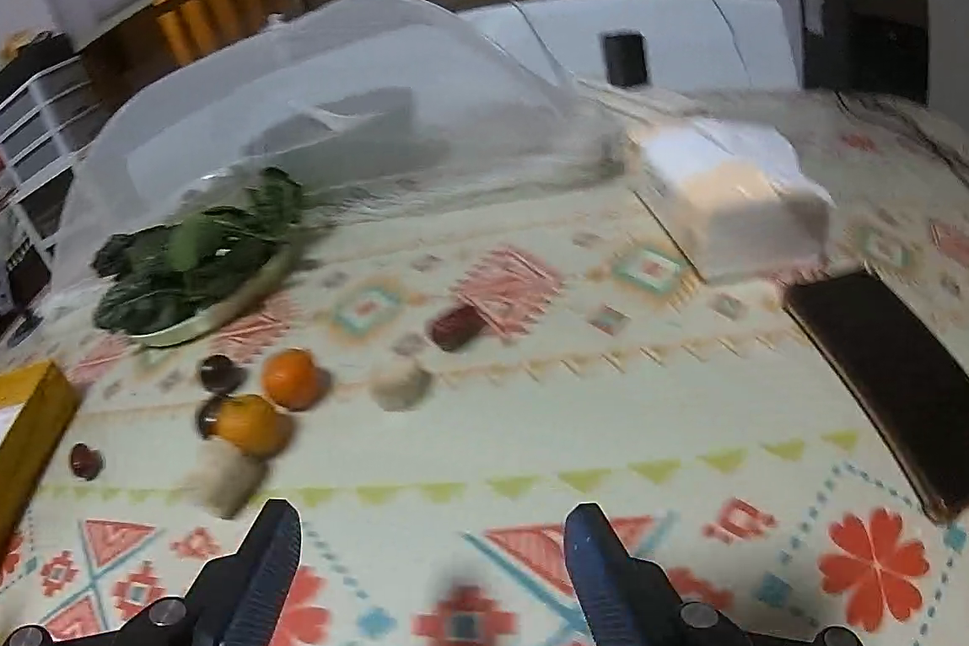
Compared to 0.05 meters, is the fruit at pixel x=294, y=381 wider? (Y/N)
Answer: N
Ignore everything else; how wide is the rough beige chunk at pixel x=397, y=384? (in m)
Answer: 0.028 meters
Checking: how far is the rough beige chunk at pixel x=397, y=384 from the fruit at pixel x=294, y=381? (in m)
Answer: 0.058 meters
